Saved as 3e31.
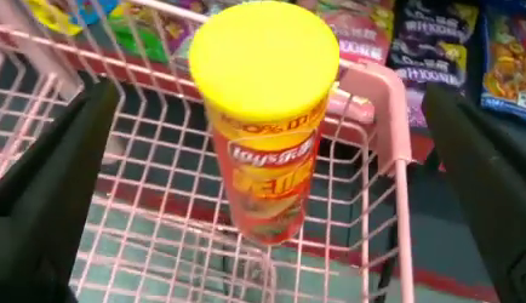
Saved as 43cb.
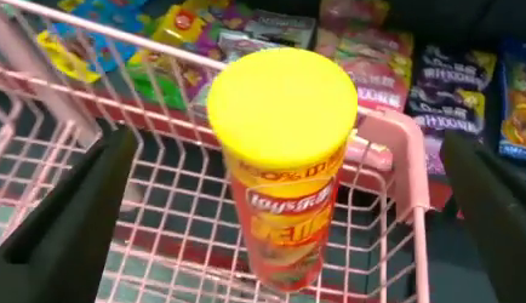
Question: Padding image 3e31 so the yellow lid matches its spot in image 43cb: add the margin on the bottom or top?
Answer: top

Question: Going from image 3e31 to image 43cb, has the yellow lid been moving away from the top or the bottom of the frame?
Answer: the top

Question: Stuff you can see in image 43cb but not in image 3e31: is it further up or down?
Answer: up

